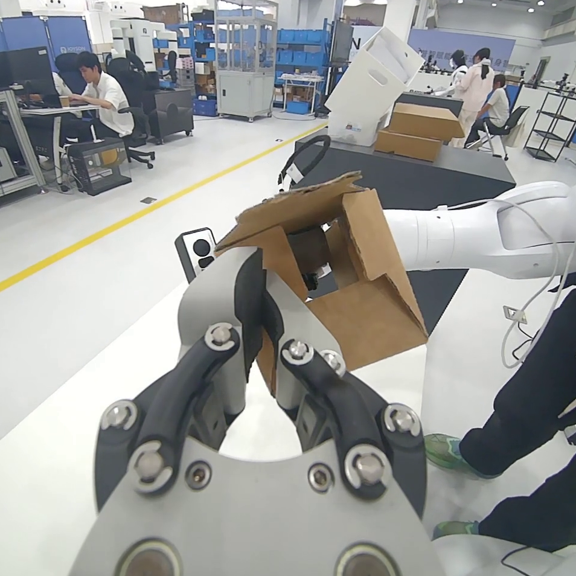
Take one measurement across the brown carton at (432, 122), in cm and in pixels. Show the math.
Real size ≈ 22.3 cm
Endpoints: (391, 116), (461, 127)
Size in the image = sqrt((461 - 391)^2 + (127 - 116)^2) = 71 px
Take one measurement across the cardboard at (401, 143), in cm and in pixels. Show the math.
Real size ≈ 21.0 cm
Endpoints: (376, 139), (439, 151)
Size in the image = sqrt((439 - 376)^2 + (151 - 139)^2) = 64 px
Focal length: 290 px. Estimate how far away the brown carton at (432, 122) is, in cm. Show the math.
Distance from the camera = focal length * real size / size in the image = 290 * 22.3 / 71 = 91.1 cm
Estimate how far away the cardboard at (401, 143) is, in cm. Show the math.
Distance from the camera = focal length * real size / size in the image = 290 * 21.0 / 64 = 95.2 cm
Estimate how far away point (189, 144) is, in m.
4.212
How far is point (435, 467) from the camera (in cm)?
104.1
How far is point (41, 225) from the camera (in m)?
2.252
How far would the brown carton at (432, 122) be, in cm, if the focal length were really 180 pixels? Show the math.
Distance from the camera = focal length * real size / size in the image = 180 * 22.3 / 71 = 56.5 cm
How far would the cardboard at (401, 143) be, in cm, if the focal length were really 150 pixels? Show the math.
Distance from the camera = focal length * real size / size in the image = 150 * 21.0 / 64 = 49.2 cm
